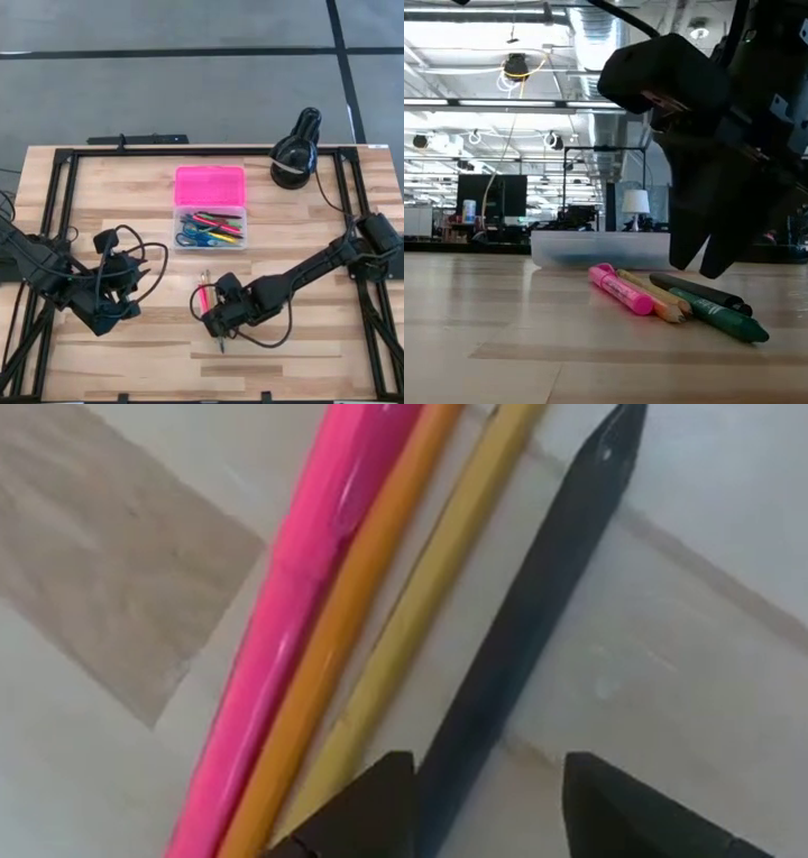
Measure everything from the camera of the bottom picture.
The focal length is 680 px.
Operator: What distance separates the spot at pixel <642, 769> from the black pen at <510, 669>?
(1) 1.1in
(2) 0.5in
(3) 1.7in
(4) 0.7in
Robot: (1)
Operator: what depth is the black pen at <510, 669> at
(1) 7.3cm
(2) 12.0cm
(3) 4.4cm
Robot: (2)
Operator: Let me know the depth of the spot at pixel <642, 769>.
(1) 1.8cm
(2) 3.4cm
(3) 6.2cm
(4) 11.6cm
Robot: (4)
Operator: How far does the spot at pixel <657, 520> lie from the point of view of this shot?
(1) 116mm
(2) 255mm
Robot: (1)
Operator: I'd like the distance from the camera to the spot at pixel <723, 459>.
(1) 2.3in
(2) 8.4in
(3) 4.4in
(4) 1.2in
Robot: (3)
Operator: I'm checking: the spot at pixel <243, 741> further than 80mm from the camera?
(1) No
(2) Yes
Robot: (2)
